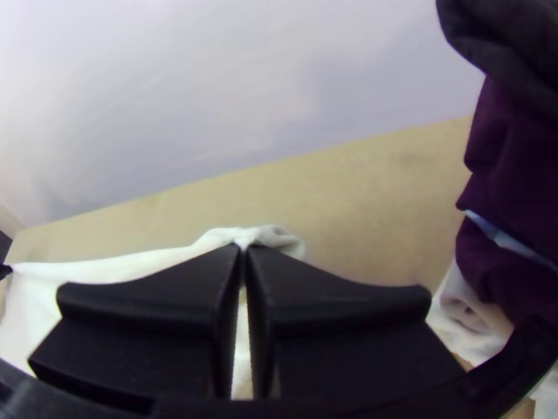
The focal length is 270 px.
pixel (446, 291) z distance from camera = 11.1 centimetres
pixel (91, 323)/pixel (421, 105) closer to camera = pixel (91, 323)
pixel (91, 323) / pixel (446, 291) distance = 14.1 centimetres
